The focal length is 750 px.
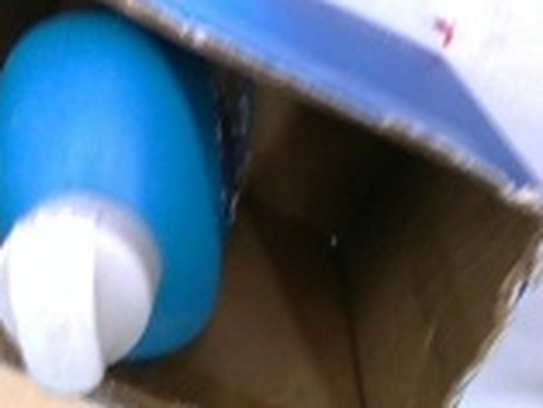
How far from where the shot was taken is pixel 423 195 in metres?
0.278

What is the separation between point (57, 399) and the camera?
39.8 cm

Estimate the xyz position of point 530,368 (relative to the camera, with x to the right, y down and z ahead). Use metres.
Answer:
(0.123, 0.078, 0.377)

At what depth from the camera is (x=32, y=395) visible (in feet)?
1.307

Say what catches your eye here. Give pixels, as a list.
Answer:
- white cap [70,295]
- bottle [112,174]

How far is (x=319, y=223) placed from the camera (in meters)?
0.351

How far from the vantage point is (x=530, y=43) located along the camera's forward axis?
1.045ft

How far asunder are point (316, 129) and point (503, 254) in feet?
0.496

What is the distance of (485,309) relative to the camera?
19.3cm

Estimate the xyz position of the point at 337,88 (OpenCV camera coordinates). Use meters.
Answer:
(0.015, -0.026, 0.170)

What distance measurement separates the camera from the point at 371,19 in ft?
1.035

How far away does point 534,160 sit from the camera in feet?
1.107

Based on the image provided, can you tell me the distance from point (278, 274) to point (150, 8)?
0.527 feet
